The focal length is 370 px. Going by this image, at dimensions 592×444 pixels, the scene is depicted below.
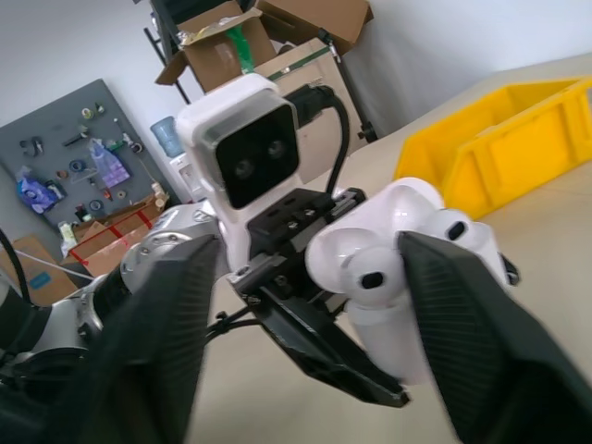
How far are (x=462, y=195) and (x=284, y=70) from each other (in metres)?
0.75

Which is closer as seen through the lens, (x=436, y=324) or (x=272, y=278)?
(x=436, y=324)

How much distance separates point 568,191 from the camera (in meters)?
0.33

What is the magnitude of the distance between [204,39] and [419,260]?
39.29 inches

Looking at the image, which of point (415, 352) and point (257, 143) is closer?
point (415, 352)

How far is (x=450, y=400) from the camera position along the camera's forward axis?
0.07 metres

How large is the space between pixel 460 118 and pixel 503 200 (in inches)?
5.26

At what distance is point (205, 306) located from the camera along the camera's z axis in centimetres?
8.8

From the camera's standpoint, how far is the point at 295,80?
98.4cm

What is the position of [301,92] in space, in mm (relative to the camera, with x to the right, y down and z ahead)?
(5, -62, 176)

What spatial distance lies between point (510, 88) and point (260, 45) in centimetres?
71.2

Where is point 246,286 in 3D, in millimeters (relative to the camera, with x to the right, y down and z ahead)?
(-18, 27, 148)

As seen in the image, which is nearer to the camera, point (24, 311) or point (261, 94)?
point (261, 94)

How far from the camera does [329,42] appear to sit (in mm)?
961

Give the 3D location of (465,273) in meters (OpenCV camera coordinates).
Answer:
(0.035, 0.010, 0.071)

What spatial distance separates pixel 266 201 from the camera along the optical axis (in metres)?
0.17

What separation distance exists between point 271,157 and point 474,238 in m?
0.09

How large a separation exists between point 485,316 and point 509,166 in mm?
332

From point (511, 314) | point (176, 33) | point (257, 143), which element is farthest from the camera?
point (176, 33)

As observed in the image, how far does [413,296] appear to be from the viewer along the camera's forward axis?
91 mm

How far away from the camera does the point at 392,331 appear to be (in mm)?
98

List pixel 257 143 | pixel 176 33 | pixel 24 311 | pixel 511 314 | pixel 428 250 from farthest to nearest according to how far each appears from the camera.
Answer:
1. pixel 176 33
2. pixel 24 311
3. pixel 257 143
4. pixel 428 250
5. pixel 511 314

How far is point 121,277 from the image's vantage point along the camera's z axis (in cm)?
26.5
